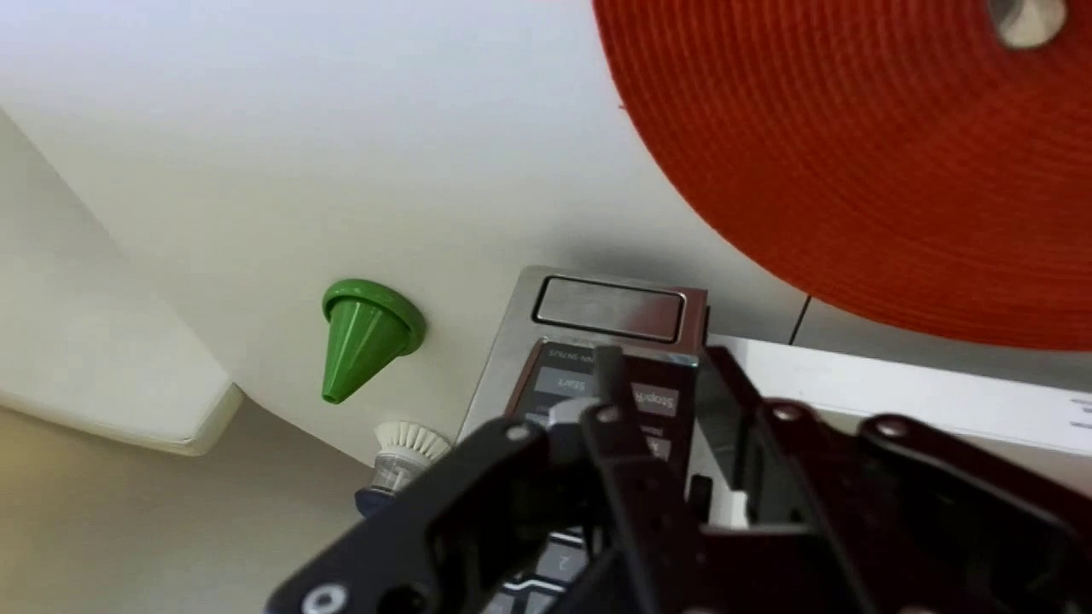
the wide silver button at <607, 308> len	6.4 cm.
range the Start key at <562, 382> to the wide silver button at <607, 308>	4.3 cm.
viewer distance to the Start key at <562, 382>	25.8 cm.
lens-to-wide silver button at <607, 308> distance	28.1 cm.
